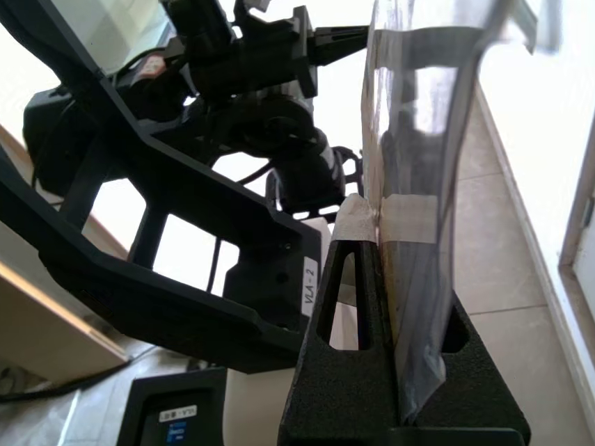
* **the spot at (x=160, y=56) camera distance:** 0.48 m
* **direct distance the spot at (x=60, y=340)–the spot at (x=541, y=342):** 1.46 m
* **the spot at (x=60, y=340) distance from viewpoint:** 1.46 m
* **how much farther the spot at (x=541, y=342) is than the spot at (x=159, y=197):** 1.04 m
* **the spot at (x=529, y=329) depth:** 1.33 m
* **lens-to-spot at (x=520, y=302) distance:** 1.39 m
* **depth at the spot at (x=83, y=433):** 1.50 m
